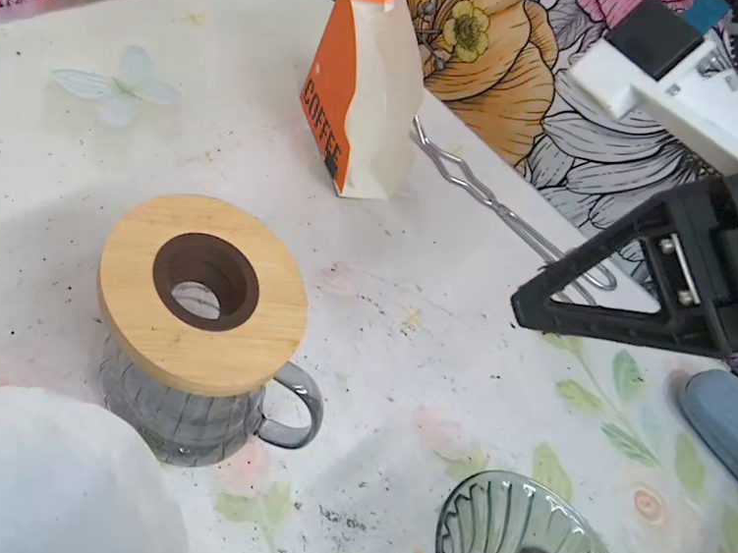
the camera and the coffee filter at (17, 525) more than 20 inches apart? -> No
the camera and the spot at pixel (616, 173) more than 40 inches apart? -> No
the camera and the spot at pixel (158, 247) more than 20 inches apart? -> No
